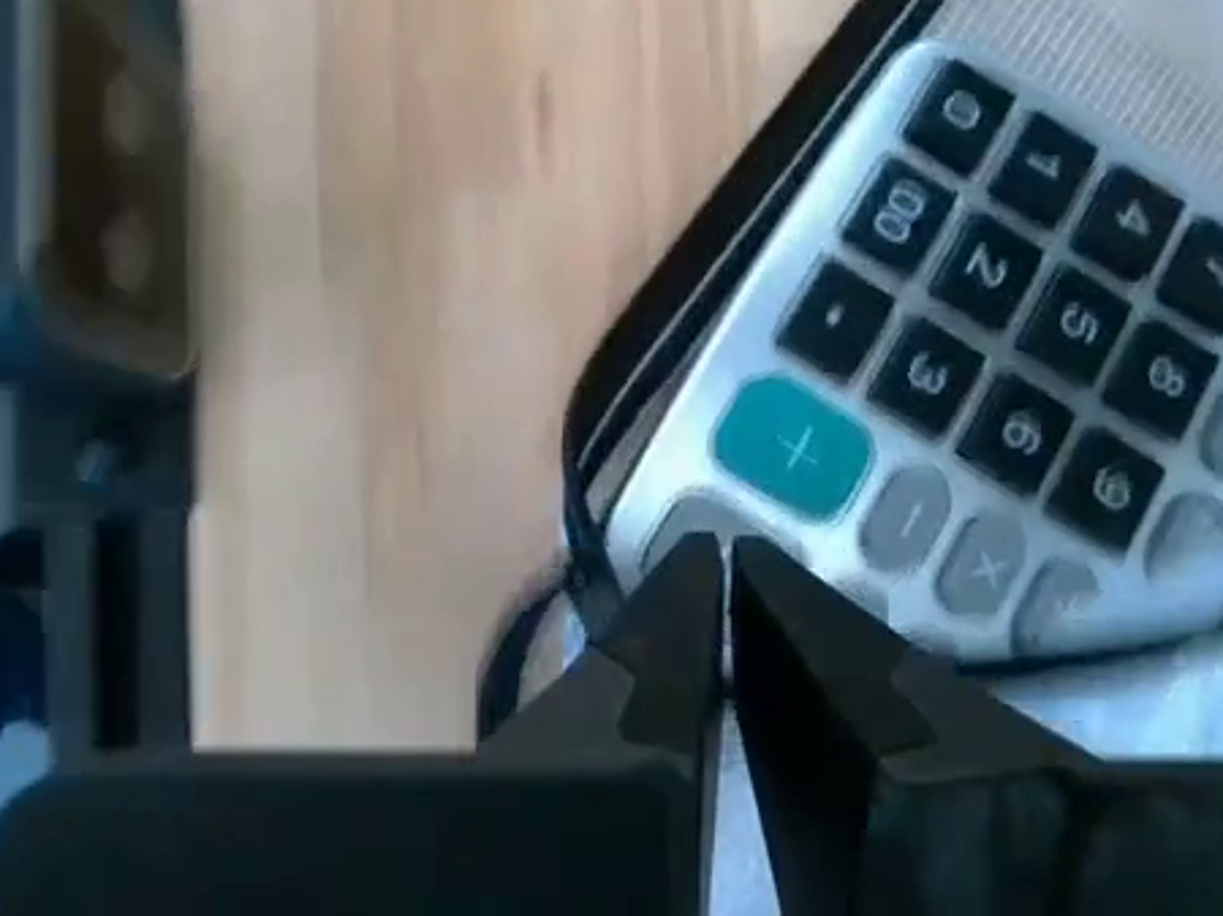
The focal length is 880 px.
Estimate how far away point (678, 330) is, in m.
0.140
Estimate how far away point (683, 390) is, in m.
0.133
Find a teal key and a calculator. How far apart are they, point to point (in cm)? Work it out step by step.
Teal key: pixel (792, 444), depth ≈ 13.3 cm
Calculator: pixel (1034, 384), depth ≈ 13.7 cm
Gap in the image plane ≈ 4.0 cm
Depth gap = 13.7 - 13.3 = 0.4 cm
Total distance = sqrt(gap in the image plane^2 + depth gap^2) = sqrt(4.0^2 + 0.4^2) = 4.0 cm
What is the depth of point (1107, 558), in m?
0.136
